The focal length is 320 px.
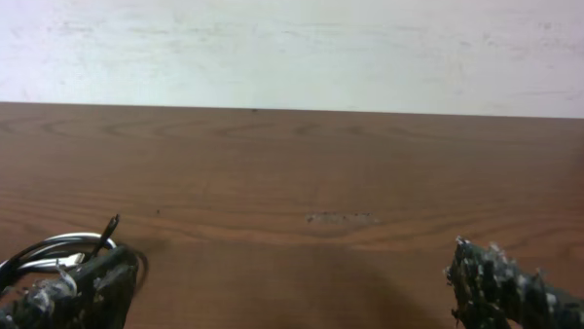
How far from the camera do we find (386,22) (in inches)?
20.79

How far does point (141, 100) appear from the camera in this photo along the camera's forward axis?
24.18 inches

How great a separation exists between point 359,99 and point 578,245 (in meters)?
0.38

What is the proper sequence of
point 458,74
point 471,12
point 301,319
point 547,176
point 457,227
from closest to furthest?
1. point 301,319
2. point 457,227
3. point 547,176
4. point 471,12
5. point 458,74

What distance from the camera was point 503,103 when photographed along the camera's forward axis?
595 mm

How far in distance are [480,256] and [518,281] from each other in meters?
0.01

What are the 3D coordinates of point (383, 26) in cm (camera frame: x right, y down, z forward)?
(15.3, -23.1, 53.2)

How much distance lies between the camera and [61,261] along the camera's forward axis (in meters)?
0.28

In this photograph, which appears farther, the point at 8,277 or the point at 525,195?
the point at 525,195

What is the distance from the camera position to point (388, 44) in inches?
21.48

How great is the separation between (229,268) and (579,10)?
65.7cm

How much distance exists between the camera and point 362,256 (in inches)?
12.27

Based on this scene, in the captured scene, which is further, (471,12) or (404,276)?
(471,12)

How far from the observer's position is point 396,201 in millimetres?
387

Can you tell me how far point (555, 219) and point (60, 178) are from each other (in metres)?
0.61

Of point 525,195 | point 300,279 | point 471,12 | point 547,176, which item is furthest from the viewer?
point 471,12

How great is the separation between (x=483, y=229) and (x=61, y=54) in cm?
72.8

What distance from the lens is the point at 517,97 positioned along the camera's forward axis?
1.931 ft

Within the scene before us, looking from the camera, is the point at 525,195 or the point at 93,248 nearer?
the point at 93,248

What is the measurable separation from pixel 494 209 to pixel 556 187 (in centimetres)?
11.4

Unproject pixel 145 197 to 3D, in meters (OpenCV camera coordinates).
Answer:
(-0.180, 0.040, 0.383)

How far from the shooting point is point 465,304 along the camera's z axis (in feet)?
0.29

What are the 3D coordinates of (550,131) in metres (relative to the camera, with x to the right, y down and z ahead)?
(0.452, -0.057, 0.556)
